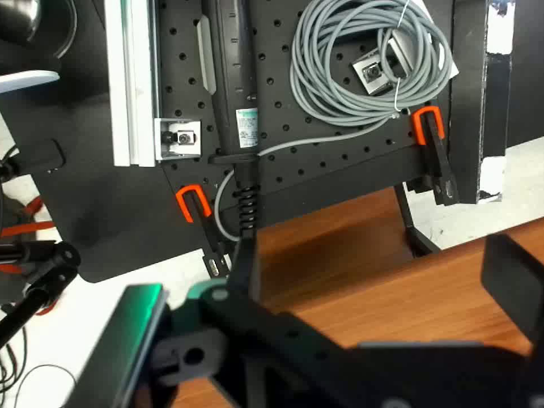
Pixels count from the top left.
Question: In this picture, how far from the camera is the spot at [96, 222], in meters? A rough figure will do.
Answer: Its depth is about 0.49 meters.

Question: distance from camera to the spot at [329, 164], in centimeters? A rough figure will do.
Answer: I'd estimate 46 centimeters.

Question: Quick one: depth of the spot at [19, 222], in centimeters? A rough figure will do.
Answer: The depth is 124 centimeters.

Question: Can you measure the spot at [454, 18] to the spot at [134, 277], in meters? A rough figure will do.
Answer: 1.20 meters

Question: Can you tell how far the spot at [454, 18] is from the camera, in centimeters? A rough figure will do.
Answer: It's about 43 centimeters away.

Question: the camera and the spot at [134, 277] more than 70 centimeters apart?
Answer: Yes

